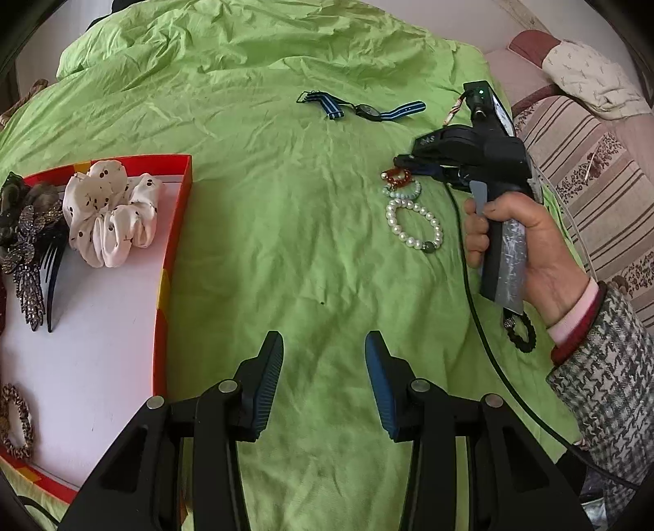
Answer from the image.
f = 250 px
depth to the red-rimmed tray at pixel column 174, row 245 ... 5.9 in
distance from the sheet at pixel column 286, row 204 to the red-rimmed tray at pixel column 174, row 245 ... 3.8 in
the sheet at pixel column 286, row 204 camera range ... 8.0 in
depth order point column 322, row 451 vs point column 353, row 139 - farther ... point column 353, row 139
depth to point column 335, row 285 ... 7.3 in
point column 136, row 373 range from camera ... 4.3 in
viewer distance to point column 402, row 372 ... 3.5 in
